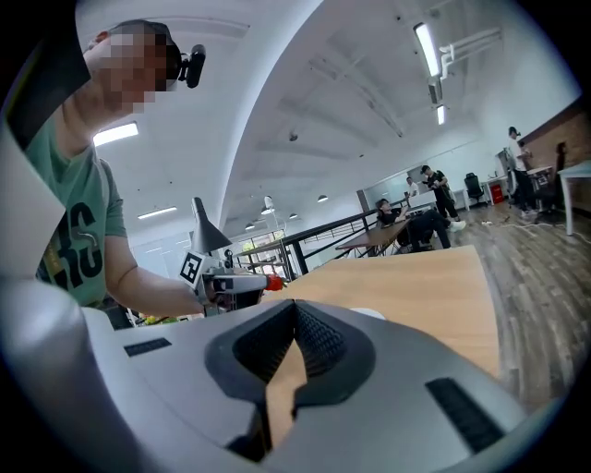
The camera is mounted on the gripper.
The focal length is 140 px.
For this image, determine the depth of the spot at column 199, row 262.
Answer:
0.8 ft
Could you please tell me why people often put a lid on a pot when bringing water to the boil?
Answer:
A lid keeps the heat in, so the water boils sooner.
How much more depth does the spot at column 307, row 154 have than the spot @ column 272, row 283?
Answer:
14.2 ft
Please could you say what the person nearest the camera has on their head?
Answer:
A dark cap
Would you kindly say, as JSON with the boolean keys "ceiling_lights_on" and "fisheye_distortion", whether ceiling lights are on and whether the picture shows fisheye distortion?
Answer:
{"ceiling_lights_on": true, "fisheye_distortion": true}
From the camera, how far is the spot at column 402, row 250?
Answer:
7.2 ft
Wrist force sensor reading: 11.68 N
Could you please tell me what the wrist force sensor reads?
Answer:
The wrist force sensor reads 11.68 N.
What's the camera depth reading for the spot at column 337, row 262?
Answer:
2.8 ft
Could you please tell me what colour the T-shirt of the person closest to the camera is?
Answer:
The T-shirt is green.
